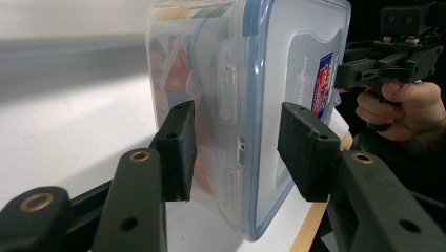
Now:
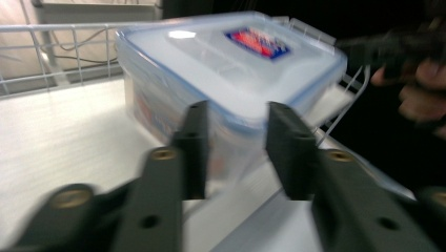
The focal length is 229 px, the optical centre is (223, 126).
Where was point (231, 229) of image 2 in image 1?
[141, 32]
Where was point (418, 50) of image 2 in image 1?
moved
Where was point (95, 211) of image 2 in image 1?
on the gripper
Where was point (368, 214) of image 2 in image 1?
on the gripper
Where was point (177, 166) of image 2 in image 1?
on the gripper
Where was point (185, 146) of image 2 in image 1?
on the gripper
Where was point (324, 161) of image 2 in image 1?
on the gripper
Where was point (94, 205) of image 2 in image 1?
on the gripper
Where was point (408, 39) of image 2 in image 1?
moved
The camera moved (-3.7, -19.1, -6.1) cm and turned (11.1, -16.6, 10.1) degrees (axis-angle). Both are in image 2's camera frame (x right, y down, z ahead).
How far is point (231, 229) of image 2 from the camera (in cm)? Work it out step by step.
In image 1: (141, 32)
Lens distortion: small
Corrected for the turn = (141, 32) rotated by (-11.1, 16.6, -10.1) degrees = (203, 93)
Shift in y = 93 − 229 = -136 px
Pixels from centre = 93 − 126 = -33 px
Depth = (focal length × move down − pixels from centre × move ahead) ÷ shift = (229 × (-19.1) − (-33) × (-6.1)) ÷ (-136) = (-4373.9 − 201.3) ÷ (-136) = -4575.2 ÷ (-136) = 33.6 cm
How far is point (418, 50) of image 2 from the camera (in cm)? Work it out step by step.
In image 1: it moved, so can't triangulate
Estimated depth ≈ 19.5 cm
